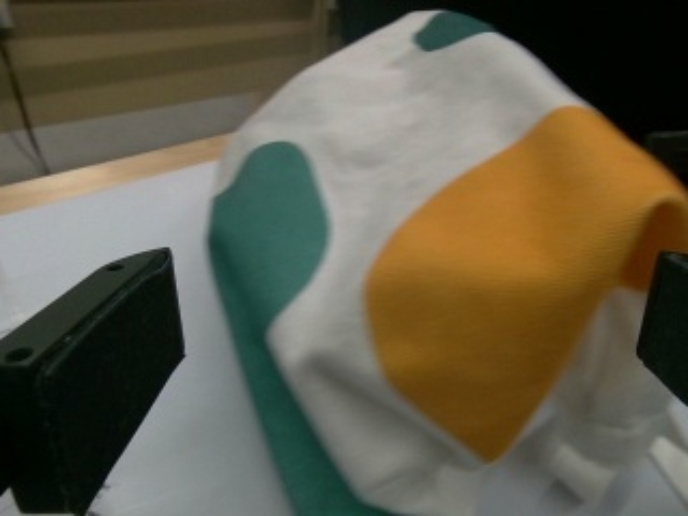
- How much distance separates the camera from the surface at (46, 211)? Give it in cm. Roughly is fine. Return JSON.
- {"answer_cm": 40}
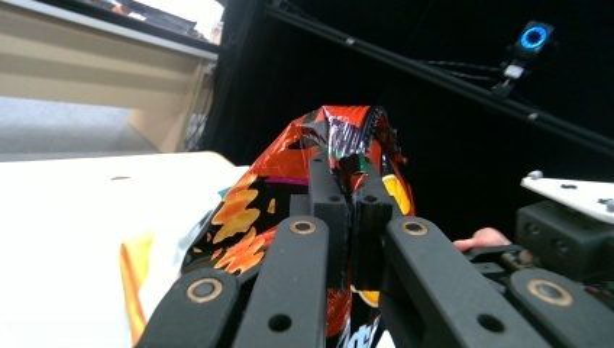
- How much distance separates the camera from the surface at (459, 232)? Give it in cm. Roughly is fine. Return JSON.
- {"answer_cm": 117}
